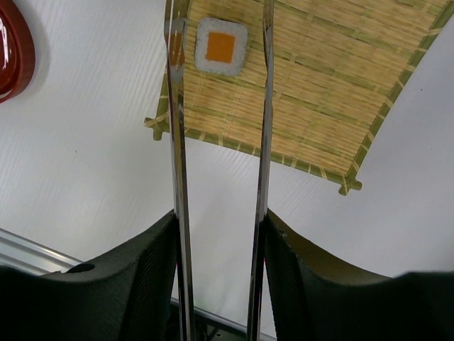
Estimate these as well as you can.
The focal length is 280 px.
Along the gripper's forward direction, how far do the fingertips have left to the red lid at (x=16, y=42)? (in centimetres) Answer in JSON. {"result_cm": 15.5}
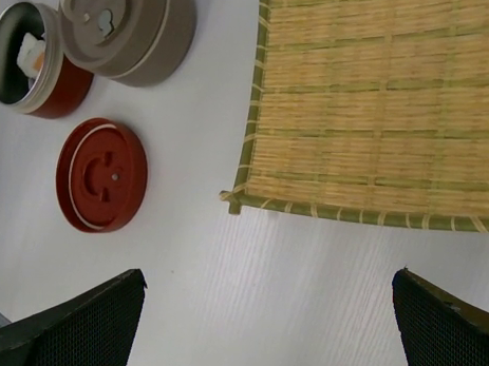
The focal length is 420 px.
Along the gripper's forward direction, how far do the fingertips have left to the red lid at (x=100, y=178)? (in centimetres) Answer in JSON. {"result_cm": 23.0}
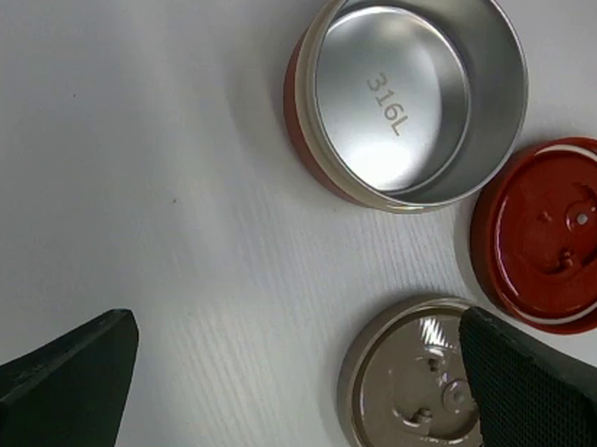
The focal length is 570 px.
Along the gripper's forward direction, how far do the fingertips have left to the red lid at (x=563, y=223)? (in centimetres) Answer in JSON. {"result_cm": 15.2}
